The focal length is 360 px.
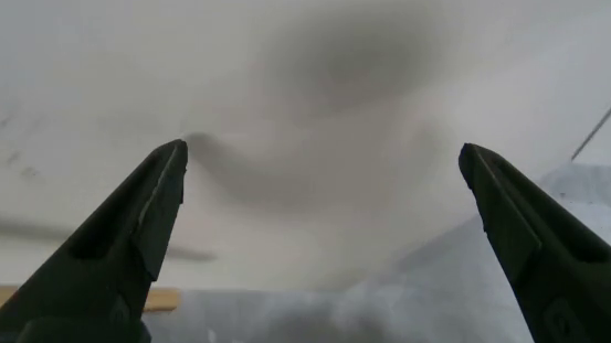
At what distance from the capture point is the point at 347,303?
706mm

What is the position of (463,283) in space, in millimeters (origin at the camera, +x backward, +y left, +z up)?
(-640, -274, -197)

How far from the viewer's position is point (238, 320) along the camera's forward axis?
0.787m

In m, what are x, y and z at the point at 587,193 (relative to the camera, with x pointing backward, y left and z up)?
(-0.610, -0.469, -0.037)

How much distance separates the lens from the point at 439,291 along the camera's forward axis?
651mm

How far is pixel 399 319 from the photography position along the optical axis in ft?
2.171

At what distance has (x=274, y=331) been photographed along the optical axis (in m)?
0.747

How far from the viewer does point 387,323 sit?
26.27 inches

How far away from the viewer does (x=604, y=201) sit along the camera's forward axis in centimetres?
59.7

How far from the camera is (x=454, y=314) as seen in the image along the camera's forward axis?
630 millimetres

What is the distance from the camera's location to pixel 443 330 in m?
0.629

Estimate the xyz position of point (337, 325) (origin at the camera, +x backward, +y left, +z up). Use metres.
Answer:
(-0.701, -0.060, -0.296)
